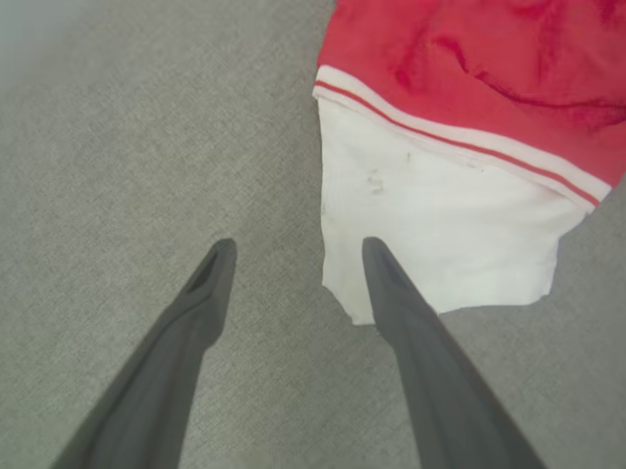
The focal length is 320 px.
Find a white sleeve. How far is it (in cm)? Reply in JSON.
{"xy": [437, 241], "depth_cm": 16.5}
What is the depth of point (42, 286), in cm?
19.2
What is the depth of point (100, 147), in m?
0.20
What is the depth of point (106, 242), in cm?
19.2
